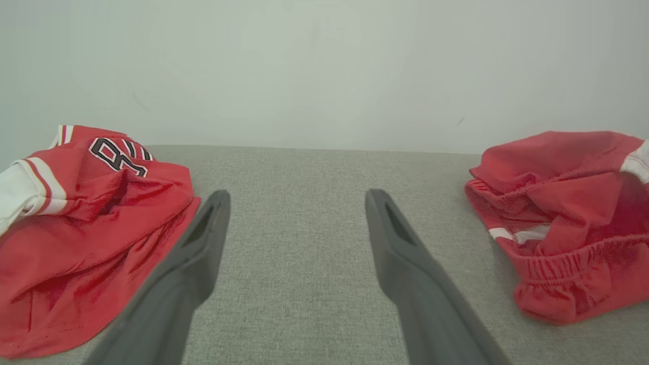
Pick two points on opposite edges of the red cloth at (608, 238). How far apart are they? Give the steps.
Physical size ~ 12.8 cm
Edges: (583, 132), (625, 305)
Size in the image = sqrt((625 - 583)**2 + (305 - 132)**2) = 178 px
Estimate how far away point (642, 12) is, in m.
0.506
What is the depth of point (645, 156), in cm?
22.1
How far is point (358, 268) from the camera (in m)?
0.260
